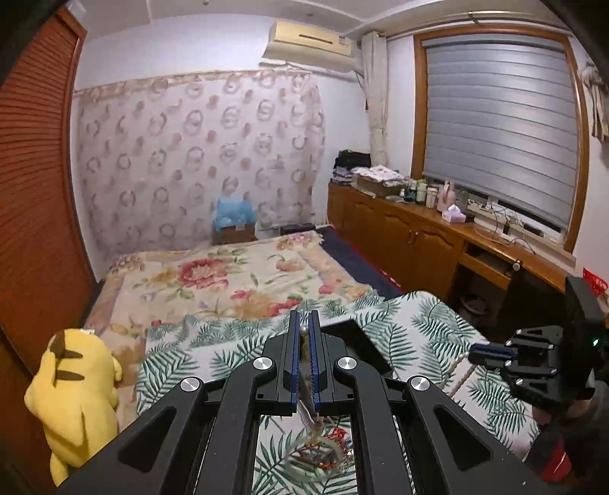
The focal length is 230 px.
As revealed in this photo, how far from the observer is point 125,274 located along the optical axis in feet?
3.187

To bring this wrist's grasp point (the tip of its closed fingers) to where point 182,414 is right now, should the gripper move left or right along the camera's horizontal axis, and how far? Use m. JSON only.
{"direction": "left", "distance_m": 0.036}

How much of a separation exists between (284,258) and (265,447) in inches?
44.00

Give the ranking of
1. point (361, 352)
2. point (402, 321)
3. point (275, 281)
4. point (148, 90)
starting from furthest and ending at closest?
point (148, 90) → point (275, 281) → point (402, 321) → point (361, 352)

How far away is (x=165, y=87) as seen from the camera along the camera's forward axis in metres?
1.272

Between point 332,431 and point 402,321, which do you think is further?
point 402,321

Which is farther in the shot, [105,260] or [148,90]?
[105,260]

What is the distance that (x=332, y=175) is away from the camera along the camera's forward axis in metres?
2.321

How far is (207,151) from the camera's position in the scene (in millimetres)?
1715

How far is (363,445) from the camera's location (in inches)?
1.77

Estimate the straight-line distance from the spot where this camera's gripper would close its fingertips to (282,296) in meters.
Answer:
0.878

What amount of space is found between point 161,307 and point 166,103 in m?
1.643

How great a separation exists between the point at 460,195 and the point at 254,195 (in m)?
1.751

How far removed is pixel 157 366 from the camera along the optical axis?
32.5 cm

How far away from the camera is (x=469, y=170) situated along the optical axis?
137.8 centimetres

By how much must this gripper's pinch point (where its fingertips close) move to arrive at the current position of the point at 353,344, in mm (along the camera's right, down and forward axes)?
(88, 118, 268)

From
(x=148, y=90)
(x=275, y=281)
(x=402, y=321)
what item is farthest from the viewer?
(x=148, y=90)

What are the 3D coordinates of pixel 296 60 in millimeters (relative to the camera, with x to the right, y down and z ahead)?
(-72, -1844, 1593)

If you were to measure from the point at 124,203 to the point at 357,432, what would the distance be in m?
2.199

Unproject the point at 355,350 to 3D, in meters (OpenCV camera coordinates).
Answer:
(0.091, 0.164, 0.392)

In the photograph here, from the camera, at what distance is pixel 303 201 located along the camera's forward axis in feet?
7.427

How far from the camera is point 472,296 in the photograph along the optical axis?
4.585 ft

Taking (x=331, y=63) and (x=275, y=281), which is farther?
(x=331, y=63)

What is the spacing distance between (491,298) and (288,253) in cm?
147.2

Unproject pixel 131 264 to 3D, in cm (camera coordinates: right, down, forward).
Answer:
(-97.7, 2.8, 105.8)

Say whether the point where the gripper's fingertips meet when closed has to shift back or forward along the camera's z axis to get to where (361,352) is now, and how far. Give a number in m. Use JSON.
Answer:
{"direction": "forward", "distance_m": 0.242}

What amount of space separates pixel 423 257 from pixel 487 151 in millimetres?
978
